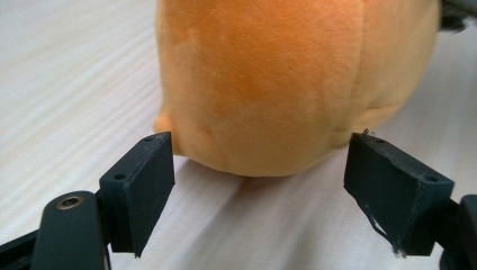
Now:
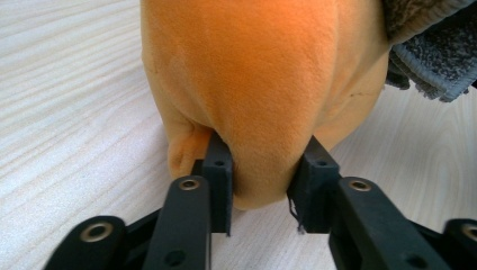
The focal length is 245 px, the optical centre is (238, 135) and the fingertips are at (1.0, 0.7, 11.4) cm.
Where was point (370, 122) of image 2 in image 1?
[431, 80]
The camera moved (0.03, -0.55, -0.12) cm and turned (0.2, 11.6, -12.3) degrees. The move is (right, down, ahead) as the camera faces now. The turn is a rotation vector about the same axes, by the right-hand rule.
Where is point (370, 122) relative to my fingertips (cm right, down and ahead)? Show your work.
Same point in image 1: (431, 80)
Lens distortion: small
Without the rotation = (431, 80) rotated by (-0.2, -11.6, 12.3) degrees = (367, 120)
Parallax in x = 367 - 370 = -3 px, too small to triangulate
Estimated depth ≈ 22.0 cm
Right of the camera = (x - centre x) * depth / focal length = (370 - 238) * 22.0 / 245 = 11.9 cm
Down from the camera = (y - centre y) * depth / focal length = (122 - 135) * 22.0 / 245 = -1.2 cm
From the fingertips = (right, down, depth) - fingertips = (11.9, -1.2, 22.0) - (1.0, 0.7, 11.4) = (10.9, -1.9, 10.6) cm
Between the fingers? no
